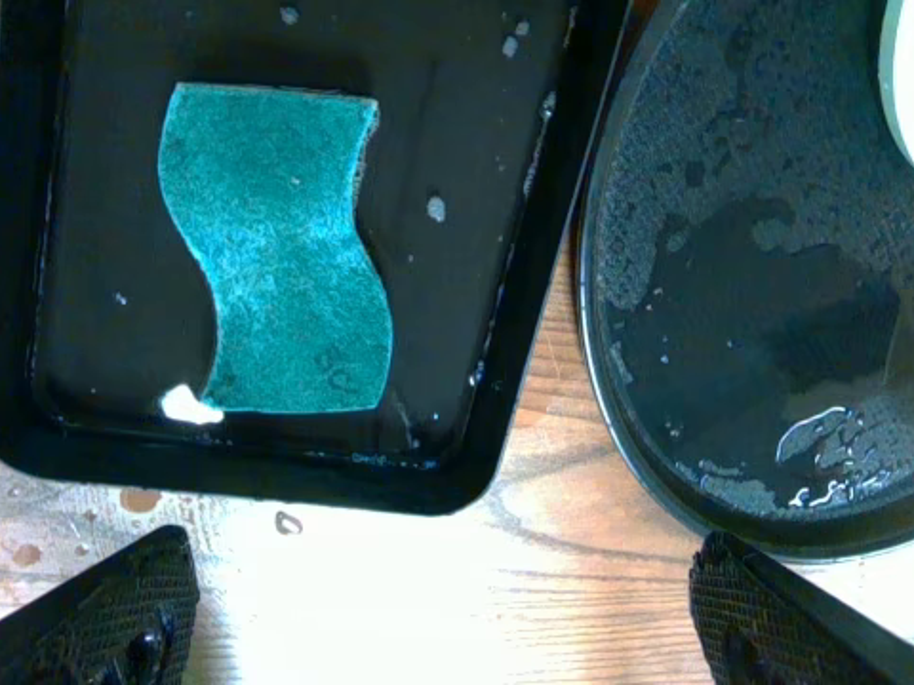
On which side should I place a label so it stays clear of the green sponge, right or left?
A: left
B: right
B
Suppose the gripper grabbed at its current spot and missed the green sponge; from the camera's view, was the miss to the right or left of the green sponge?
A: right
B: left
A
